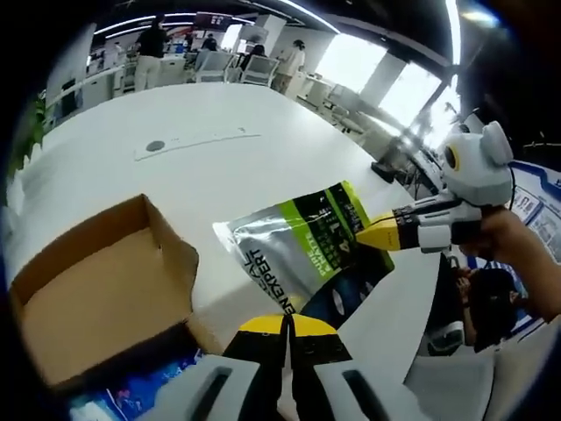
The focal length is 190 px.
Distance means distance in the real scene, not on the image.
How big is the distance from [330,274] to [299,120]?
60.3 cm

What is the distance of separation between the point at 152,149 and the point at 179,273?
0.31m

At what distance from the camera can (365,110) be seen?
3.15 metres

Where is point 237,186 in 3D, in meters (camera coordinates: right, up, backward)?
(-0.082, 0.067, -0.280)

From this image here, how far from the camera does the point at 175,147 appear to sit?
28.4 centimetres

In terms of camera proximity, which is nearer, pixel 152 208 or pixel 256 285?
pixel 152 208

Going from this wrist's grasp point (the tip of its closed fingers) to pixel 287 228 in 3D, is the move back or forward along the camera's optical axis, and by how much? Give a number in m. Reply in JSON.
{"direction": "forward", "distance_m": 0.025}

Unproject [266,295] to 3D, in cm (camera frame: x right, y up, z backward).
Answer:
(-2.5, -7.4, -19.8)

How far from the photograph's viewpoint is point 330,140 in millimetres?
561

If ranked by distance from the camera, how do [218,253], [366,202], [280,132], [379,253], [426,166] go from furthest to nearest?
1. [426,166]
2. [280,132]
3. [366,202]
4. [218,253]
5. [379,253]

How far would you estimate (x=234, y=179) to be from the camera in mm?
288

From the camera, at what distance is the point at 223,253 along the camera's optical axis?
208 mm

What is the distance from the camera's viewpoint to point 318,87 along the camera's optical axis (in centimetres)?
330.4

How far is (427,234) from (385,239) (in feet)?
0.14

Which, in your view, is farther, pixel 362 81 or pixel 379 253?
pixel 362 81

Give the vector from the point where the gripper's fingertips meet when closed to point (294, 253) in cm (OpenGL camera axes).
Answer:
(0.7, 3.1, -1.9)

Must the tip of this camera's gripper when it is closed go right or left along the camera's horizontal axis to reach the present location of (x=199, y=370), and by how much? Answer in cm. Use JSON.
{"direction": "left", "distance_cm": 2.8}

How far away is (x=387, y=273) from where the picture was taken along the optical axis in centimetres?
18.4

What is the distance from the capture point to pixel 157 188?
0.727 ft

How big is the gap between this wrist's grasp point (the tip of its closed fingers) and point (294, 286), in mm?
13

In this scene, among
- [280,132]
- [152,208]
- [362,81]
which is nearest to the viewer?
[152,208]

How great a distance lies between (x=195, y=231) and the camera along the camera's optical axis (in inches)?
8.29

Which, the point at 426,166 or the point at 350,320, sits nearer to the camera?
the point at 350,320

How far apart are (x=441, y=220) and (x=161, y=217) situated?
22.1 cm

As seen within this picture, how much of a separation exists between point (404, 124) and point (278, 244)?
4370 millimetres

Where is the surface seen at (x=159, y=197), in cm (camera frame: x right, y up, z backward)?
(-18.4, 4.5, -21.5)

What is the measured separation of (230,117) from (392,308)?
0.57 metres
